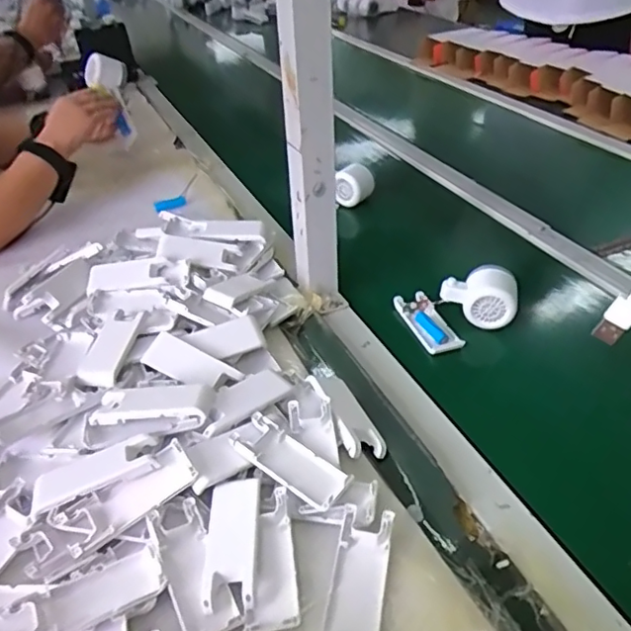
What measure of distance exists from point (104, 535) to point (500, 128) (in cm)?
212.6

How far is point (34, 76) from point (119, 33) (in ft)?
0.78

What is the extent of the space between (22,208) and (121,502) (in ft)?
1.95

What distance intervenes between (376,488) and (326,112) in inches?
14.47

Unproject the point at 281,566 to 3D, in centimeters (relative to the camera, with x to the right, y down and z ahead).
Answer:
(-2.5, 18.5, 41.4)

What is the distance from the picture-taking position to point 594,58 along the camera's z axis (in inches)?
50.67

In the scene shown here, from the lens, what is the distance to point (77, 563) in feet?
1.36

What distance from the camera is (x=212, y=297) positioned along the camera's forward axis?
63.3 cm

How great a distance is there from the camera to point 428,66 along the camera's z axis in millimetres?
1514

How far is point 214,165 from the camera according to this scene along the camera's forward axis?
1042 millimetres

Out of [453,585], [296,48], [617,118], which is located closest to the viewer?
[453,585]

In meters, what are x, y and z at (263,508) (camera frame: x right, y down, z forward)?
(-0.041, 0.154, 0.448)

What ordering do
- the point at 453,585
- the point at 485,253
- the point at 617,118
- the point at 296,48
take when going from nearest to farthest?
1. the point at 453,585
2. the point at 296,48
3. the point at 617,118
4. the point at 485,253

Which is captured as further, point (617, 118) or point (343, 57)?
point (343, 57)

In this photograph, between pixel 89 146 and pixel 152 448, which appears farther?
pixel 89 146

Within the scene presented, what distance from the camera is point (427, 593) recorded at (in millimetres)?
401

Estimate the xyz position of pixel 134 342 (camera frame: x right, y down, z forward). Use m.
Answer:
(-0.185, 0.028, 0.574)

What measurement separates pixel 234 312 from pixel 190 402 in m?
0.14

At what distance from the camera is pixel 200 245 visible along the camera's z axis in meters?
0.70

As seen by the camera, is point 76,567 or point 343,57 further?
point 343,57

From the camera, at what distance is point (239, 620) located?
383 millimetres

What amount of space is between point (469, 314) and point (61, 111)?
0.66 metres

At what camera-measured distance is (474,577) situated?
0.42 metres
